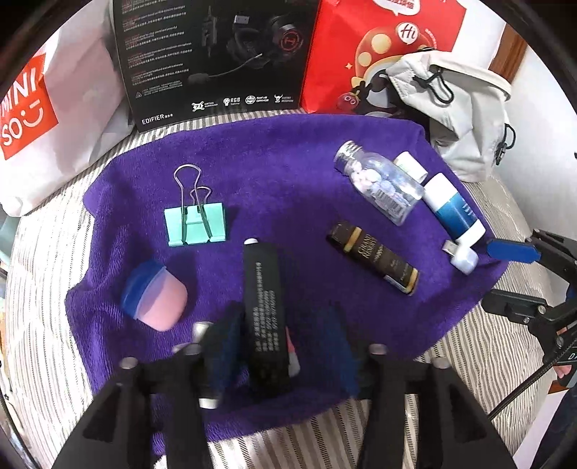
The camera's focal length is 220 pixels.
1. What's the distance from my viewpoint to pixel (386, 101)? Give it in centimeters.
23.5
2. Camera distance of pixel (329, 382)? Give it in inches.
4.6
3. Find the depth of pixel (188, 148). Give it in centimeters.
15.7
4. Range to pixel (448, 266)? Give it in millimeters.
164
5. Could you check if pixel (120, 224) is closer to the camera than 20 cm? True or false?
True
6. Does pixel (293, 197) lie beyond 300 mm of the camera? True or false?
False
